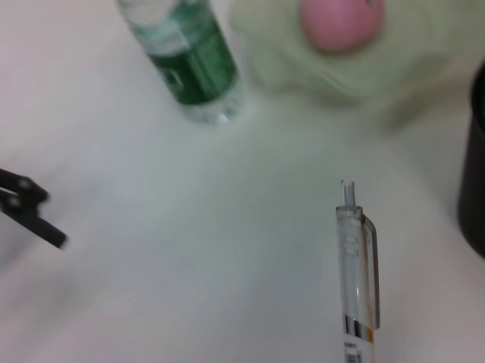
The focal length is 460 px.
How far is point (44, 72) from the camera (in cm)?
50.4
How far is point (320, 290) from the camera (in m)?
0.291
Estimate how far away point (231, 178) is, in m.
0.358
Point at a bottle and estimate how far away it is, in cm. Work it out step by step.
Pixel: (179, 33)
Edge pixels: (157, 69), (221, 33)
Size in the image = √((221 - 157)² + (69 - 33)²) = 73 px
True size ≈ 5.4 cm
Distance = focal length × true size / size in the image = 460 × 5.4 / 73 = 34.0 cm
